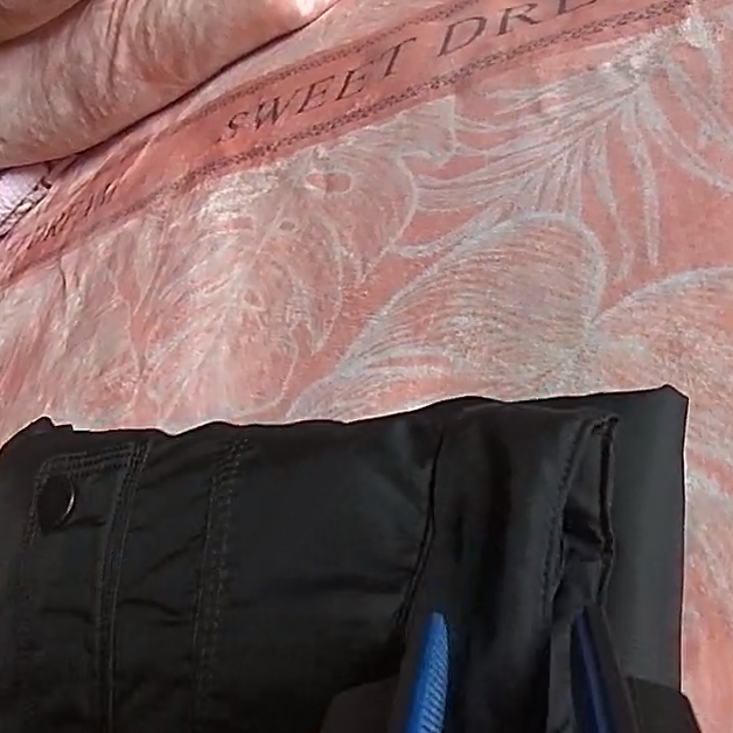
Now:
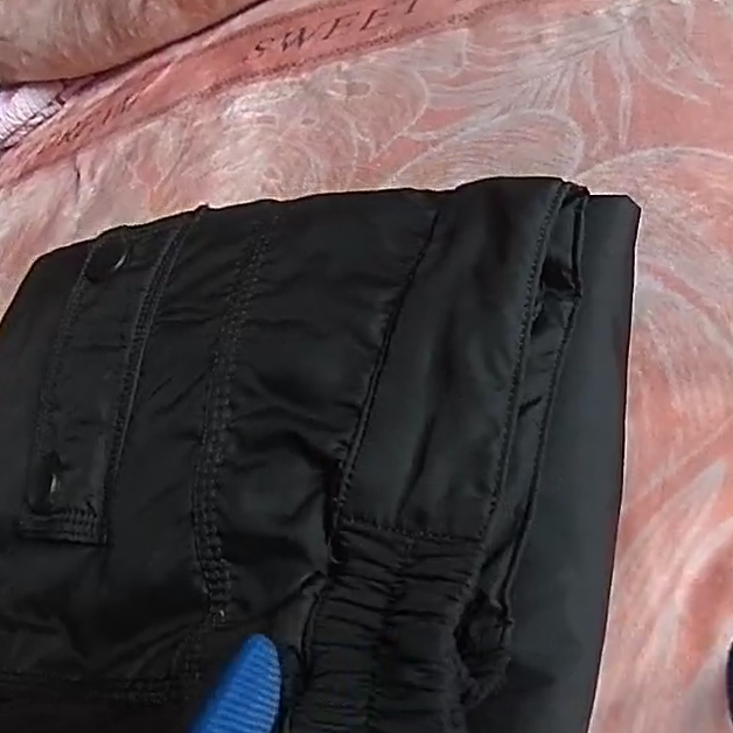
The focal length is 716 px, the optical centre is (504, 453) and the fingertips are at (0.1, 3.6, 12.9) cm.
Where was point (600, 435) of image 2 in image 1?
[647, 721]
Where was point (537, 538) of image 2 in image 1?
out of view
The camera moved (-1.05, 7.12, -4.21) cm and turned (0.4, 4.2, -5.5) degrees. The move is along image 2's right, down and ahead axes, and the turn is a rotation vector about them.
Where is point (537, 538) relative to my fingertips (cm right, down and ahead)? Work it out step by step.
In image 1: out of view, so can't triangulate
Estimated depth ~ 16.3 cm
Right of the camera = (x - centre x) * depth / focal length = (537 - 504) * 16.3 / 716 = 0.8 cm
Down from the camera = (y - centre y) * depth / focal length = (538 - 453) * 16.3 / 716 = 1.9 cm
From the fingertips = (right, down, depth) - fingertips = (0.8, 1.9, 16.3) - (0.1, 3.6, 12.9) = (0.7, -1.7, 3.4) cm
Between the fingers? no
